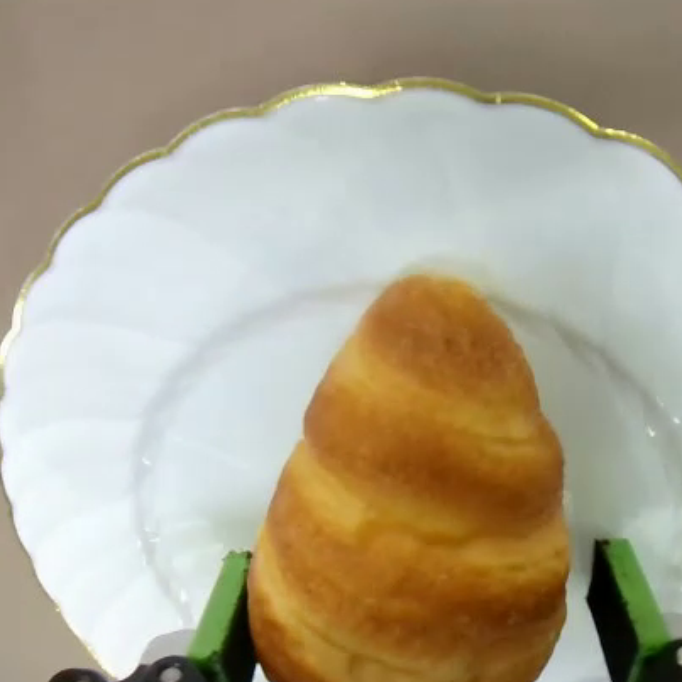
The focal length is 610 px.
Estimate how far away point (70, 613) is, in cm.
16.5
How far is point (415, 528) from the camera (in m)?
0.103
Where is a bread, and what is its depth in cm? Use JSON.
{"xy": [417, 518], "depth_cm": 10.3}
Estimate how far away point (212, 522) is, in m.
0.148
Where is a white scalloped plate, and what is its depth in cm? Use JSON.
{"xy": [368, 214], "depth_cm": 10.8}
